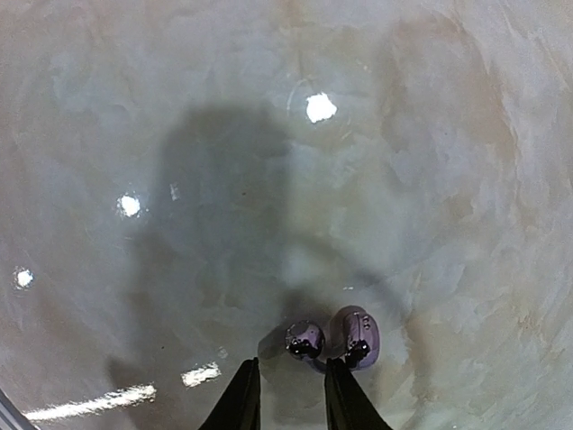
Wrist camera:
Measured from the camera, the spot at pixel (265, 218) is 0.088 metres away.
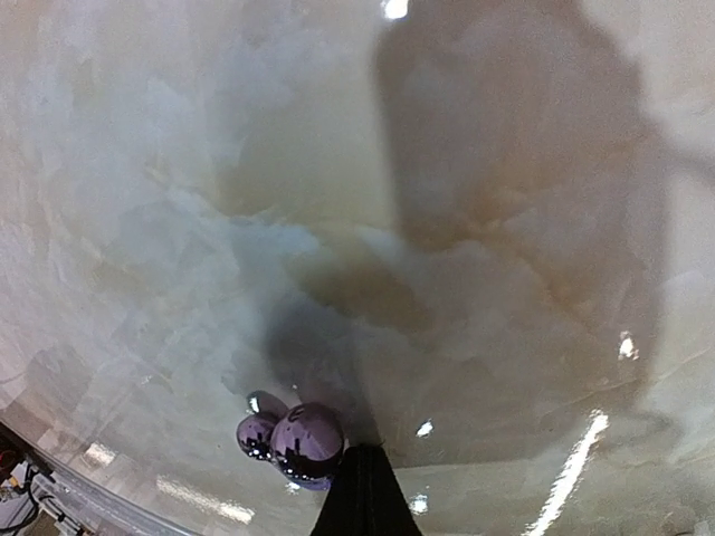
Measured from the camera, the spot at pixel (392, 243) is 0.062 metres away.
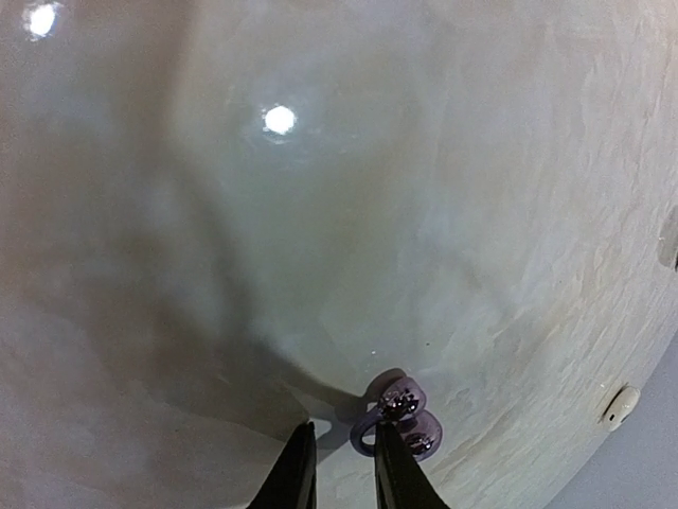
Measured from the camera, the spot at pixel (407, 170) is 0.072 metres away.
